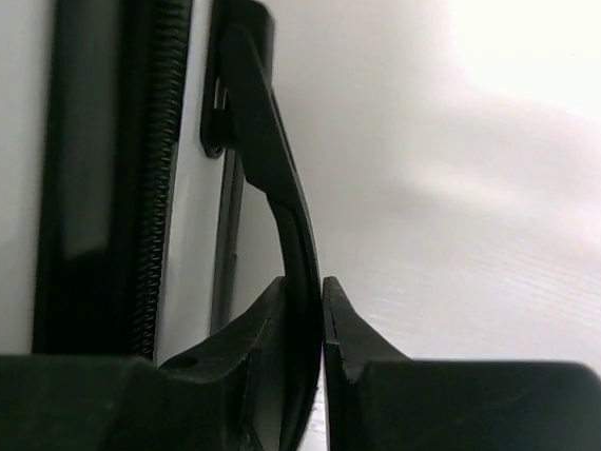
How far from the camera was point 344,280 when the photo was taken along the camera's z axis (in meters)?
0.202

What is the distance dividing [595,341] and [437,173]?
4.60 inches

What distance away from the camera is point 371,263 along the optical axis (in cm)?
19.9

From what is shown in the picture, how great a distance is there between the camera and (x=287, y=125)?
196mm

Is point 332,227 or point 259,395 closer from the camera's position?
point 259,395

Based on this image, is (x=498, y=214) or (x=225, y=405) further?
(x=498, y=214)

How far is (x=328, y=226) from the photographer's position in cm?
19.9

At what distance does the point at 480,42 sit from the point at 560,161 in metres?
0.067

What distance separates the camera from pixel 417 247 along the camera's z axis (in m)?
0.196

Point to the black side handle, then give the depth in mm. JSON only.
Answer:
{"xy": [275, 161], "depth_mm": 129}

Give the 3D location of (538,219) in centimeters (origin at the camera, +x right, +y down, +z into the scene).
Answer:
(11.4, -0.3, 18.7)

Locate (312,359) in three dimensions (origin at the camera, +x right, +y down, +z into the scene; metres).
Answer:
(0.004, 0.044, 0.131)

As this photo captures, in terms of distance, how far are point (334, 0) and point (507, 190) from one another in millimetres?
120

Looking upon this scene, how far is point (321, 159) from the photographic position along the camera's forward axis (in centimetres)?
19.6

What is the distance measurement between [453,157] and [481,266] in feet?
0.179

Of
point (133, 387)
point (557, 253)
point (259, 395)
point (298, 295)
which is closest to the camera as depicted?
point (133, 387)

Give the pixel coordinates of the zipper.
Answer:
(160, 140)

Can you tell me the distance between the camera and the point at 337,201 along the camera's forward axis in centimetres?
19.7

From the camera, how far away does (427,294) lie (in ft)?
0.648
